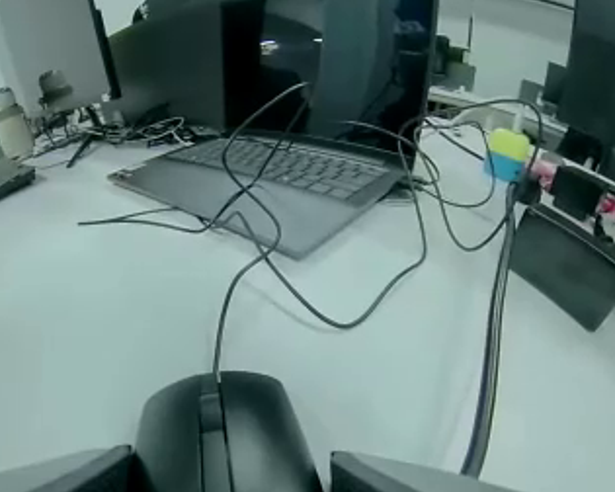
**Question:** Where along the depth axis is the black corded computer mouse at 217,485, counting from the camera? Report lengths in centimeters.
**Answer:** 7.2 cm

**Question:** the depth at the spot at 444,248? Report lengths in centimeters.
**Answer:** 21.3 cm

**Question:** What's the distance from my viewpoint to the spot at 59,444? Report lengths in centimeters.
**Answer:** 7.1 cm

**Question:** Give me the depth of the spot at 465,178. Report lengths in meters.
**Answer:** 0.336 m

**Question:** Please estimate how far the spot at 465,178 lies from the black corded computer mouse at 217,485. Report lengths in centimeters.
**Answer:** 36.8 cm

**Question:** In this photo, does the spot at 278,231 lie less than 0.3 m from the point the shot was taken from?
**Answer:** Yes

